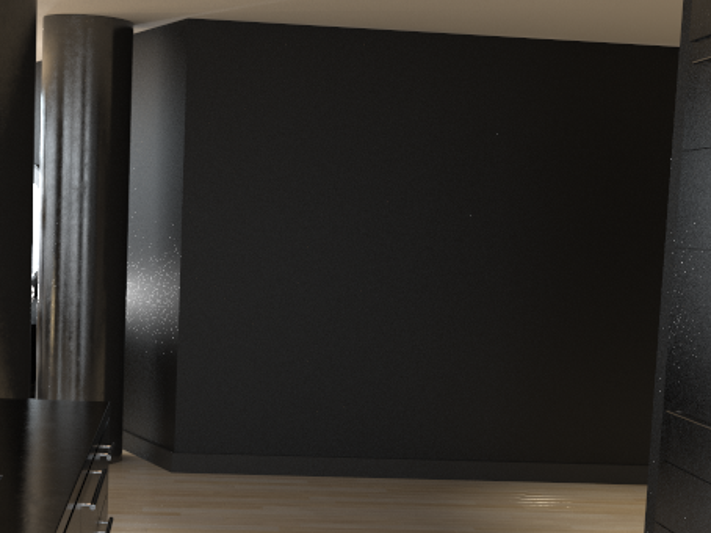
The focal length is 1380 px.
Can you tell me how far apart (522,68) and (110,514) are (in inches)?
145

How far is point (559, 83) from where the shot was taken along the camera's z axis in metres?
8.62

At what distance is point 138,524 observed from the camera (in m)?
6.92

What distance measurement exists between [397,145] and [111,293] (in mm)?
1975

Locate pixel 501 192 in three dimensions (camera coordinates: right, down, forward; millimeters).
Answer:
(898, -450, 8606)

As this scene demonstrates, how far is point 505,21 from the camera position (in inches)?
314

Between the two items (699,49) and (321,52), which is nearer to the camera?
(699,49)

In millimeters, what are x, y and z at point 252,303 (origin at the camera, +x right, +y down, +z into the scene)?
(-627, 227, 8443)

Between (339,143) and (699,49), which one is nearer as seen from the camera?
(699,49)

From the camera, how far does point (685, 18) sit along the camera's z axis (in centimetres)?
511

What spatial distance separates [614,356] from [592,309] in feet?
1.09

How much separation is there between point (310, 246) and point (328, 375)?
796mm

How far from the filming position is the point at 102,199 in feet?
27.8

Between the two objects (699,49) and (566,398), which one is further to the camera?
(566,398)

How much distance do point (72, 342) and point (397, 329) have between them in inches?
78.6

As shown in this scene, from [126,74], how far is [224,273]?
137cm

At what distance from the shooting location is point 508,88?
8587 mm

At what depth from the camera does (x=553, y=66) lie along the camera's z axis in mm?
8614

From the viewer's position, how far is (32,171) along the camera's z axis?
495cm

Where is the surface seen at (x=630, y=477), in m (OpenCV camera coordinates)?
(1.75, 1.34, 8.74)

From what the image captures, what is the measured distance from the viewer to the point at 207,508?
739 cm
